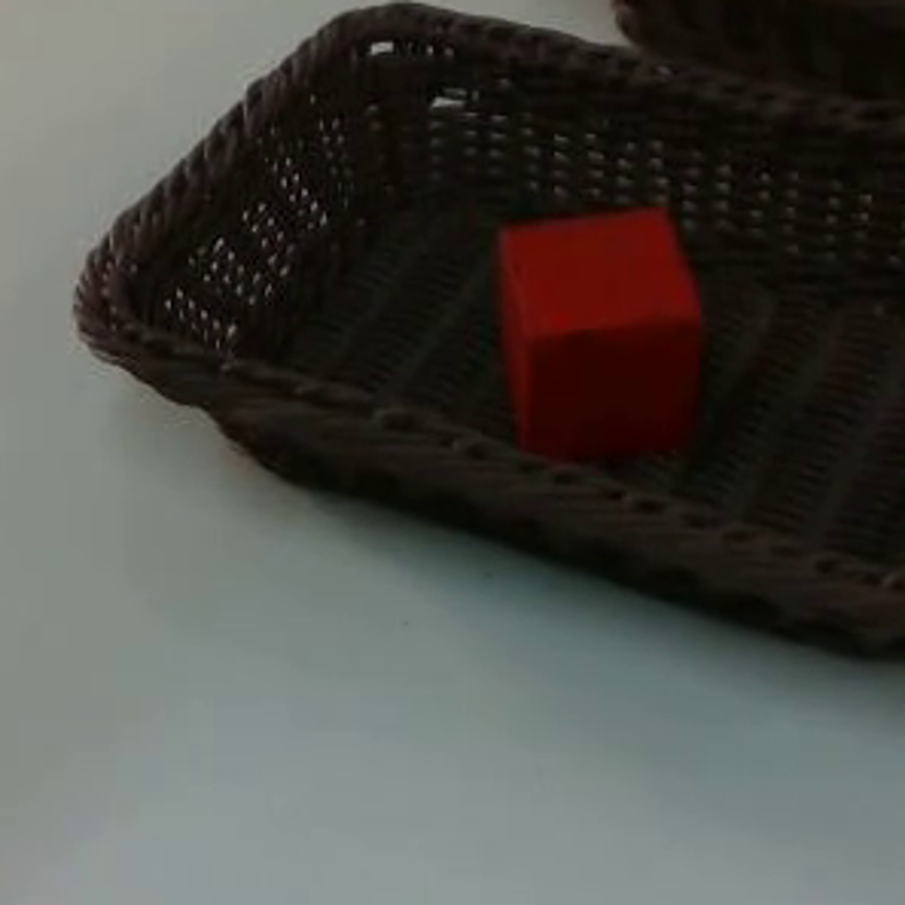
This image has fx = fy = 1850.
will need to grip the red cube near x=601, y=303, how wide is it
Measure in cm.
About 5.4 cm.
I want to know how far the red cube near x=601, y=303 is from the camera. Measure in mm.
About 511 mm.
